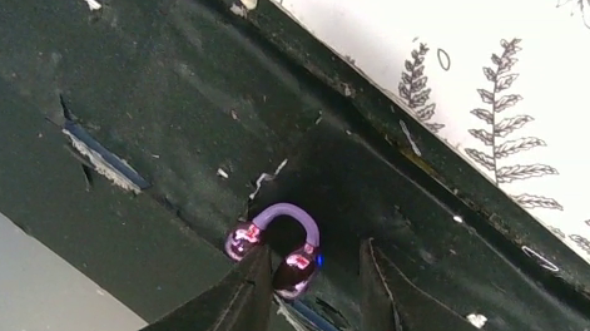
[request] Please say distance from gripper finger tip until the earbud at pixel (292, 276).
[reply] About 0.3 inches.
